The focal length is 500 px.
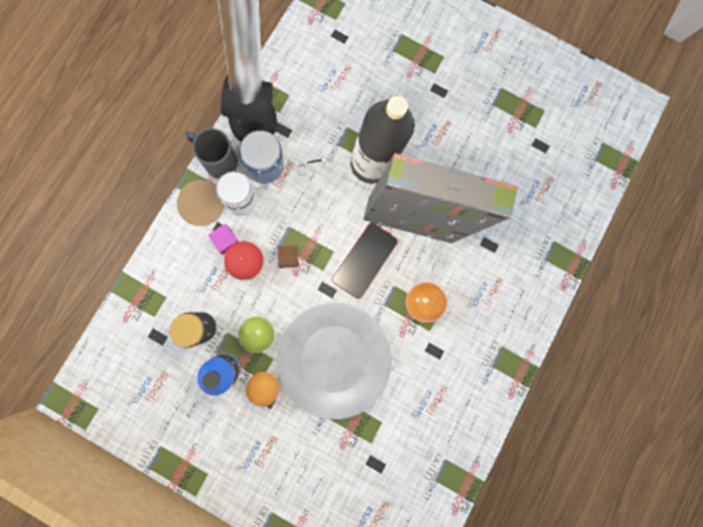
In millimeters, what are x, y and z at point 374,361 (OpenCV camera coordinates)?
(45, 197, 1019)

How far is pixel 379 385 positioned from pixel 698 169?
1747 millimetres

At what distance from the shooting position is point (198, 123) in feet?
6.045

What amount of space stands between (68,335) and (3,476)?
1.120 metres

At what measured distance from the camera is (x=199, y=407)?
3.237ft

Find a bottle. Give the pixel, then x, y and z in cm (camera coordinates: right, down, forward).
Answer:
(381, 139), at (4.8, -20.5, 81.3)

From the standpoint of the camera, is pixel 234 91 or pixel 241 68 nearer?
pixel 241 68

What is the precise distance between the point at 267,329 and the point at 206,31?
144.9cm

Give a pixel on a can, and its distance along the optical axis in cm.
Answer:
(237, 192), 90.9 cm

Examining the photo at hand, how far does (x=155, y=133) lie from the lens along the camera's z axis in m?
1.824

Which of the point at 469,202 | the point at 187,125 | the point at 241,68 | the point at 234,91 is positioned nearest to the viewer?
the point at 469,202

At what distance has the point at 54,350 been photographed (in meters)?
1.723

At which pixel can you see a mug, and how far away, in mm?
(213, 151), 1029 mm

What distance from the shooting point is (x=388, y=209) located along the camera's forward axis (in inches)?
35.43

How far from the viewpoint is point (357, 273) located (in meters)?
1.032

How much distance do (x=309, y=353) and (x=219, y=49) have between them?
1406 millimetres

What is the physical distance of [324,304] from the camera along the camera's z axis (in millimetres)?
1013

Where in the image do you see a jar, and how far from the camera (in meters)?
[193,329], 0.865 meters

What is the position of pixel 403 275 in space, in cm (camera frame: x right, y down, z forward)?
(10.7, 2.5, 104.9)

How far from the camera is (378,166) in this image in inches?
36.64
